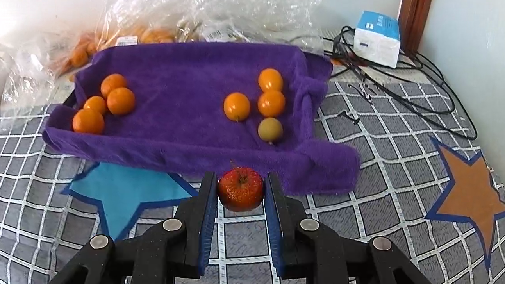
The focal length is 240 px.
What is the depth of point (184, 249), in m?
0.067
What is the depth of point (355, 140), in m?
0.251
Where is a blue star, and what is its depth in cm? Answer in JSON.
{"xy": [127, 196], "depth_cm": 22.1}
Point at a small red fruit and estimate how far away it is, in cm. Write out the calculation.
Location: (241, 189)
Opposite edges: (241, 167), (241, 211)
Apparent size = 211 − 167 = 44 px
True size ≈ 2.2 cm
Depth = focal length × true size ÷ apparent size = 240 × 2.2 ÷ 44 = 12.0 cm
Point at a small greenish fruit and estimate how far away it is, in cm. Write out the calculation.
Location: (270, 129)
Opposite edges: (264, 118), (275, 140)
Apparent size = √((275 − 264)² + (140 − 118)²) = 25 px
True size ≈ 2.6 cm
Depth = focal length × true size ÷ apparent size = 240 × 2.6 ÷ 25 = 25.0 cm
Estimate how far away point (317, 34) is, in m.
0.422
